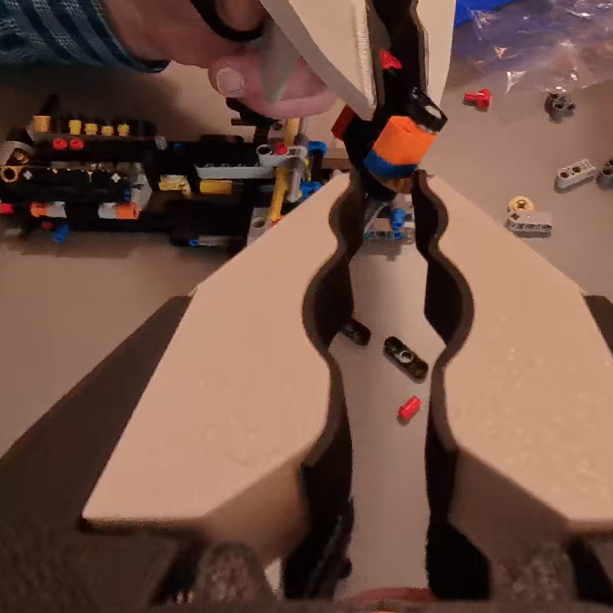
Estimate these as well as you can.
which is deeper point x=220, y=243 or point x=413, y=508 Point x=220, y=243
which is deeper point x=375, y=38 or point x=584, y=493 Point x=375, y=38
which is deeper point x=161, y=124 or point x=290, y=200 Point x=161, y=124
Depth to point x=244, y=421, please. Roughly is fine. 8 cm
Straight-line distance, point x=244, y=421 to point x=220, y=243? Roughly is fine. 22 cm
